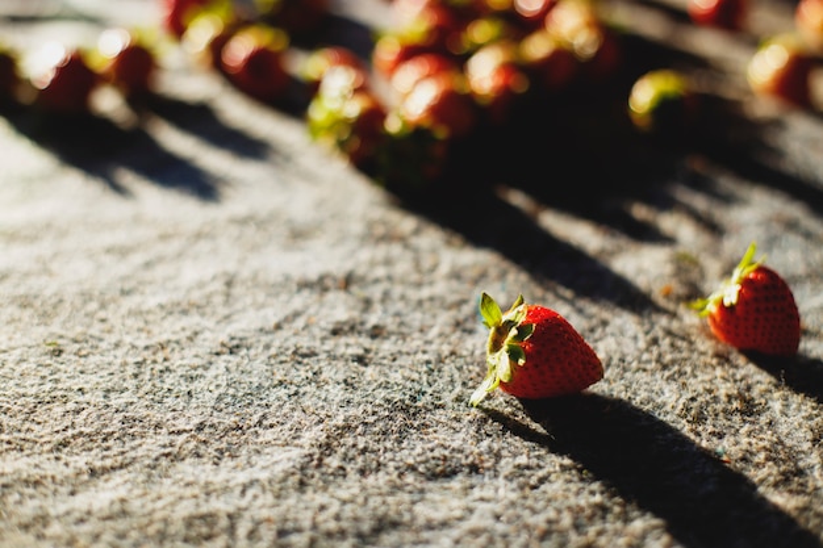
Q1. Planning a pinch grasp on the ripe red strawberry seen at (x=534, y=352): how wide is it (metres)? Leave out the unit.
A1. 0.024

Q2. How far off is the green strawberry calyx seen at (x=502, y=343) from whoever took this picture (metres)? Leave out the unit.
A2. 0.304

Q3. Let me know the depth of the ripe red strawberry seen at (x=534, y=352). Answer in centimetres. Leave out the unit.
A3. 30.0

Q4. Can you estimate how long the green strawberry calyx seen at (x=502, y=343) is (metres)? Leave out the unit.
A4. 0.031

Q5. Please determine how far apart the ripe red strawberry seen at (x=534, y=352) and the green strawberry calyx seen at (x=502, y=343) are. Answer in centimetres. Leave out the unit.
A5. 0.9

